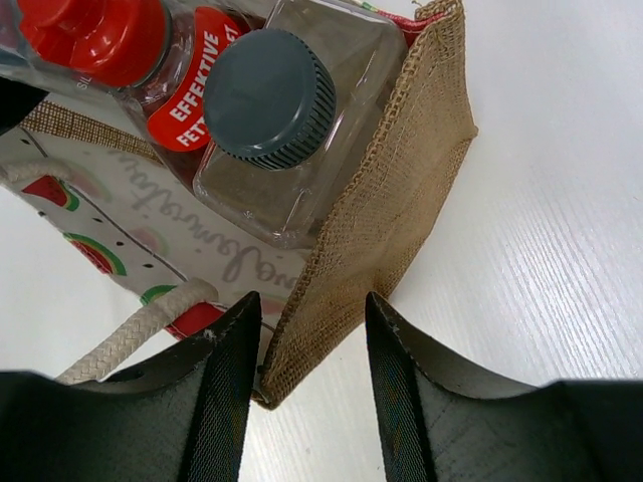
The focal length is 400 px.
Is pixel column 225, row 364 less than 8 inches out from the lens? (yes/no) yes
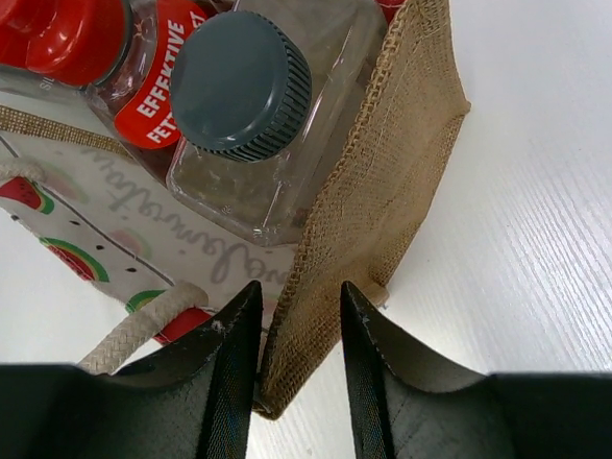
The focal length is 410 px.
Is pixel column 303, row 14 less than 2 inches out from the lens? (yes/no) no
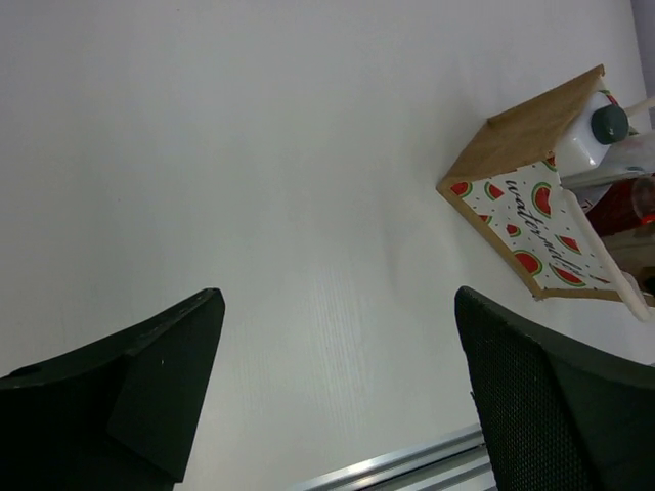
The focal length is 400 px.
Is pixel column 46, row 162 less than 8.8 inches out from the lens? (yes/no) no
